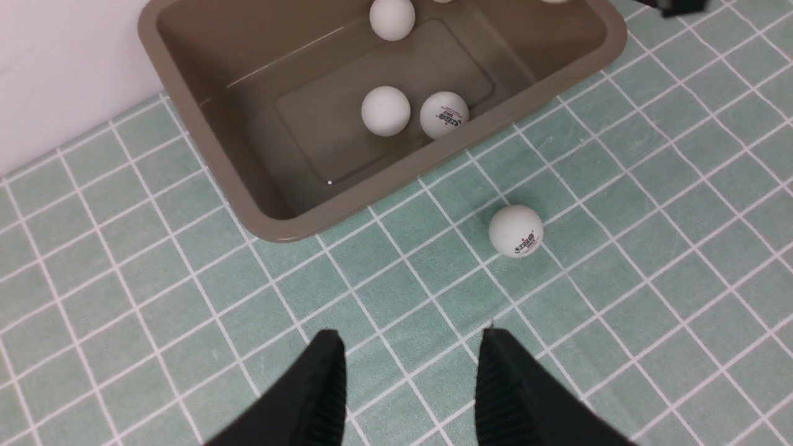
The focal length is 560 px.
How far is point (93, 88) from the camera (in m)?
0.460
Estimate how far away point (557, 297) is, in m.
0.423
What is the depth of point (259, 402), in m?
0.086
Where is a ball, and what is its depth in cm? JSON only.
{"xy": [516, 223], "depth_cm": 40.7}
